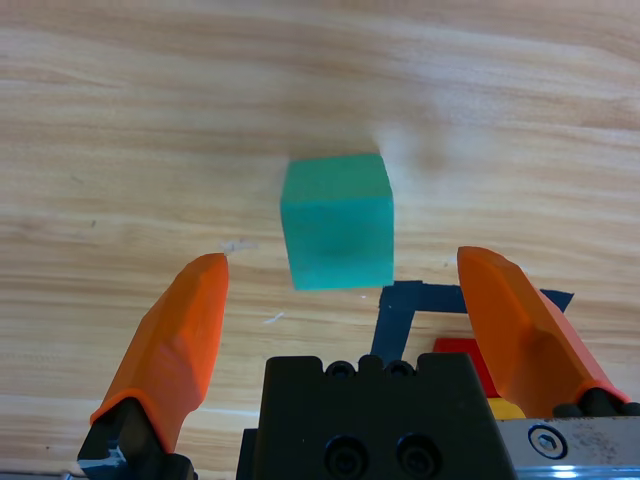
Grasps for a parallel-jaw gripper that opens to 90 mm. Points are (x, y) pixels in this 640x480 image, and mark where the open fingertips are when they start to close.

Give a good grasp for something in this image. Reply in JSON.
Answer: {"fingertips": [[267, 214], [411, 203]]}

